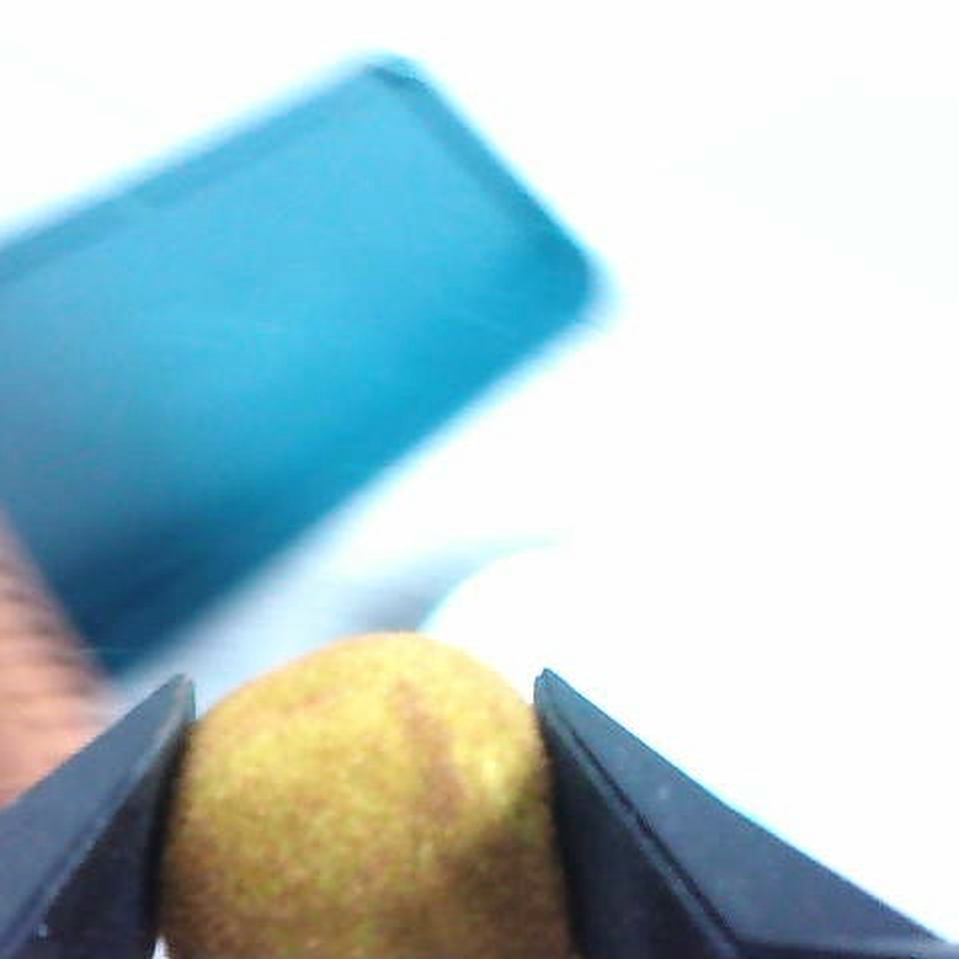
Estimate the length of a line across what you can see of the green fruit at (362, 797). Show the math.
Actual size ≈ 4.2 cm
Endpoints: (174, 797), (548, 797)
Apparent size = 548 - 174 = 374 px
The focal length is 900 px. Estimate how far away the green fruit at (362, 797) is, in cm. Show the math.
Depth = focal length * actual size / apparent size = 900 * 4.2 / 374 = 10.1 cm
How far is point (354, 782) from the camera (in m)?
0.094
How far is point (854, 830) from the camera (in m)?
0.321
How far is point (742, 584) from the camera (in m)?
0.346
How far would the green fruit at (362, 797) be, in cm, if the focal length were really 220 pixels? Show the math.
Depth = focal length * actual size / apparent size = 220 * 4.2 / 374 = 2.5 cm
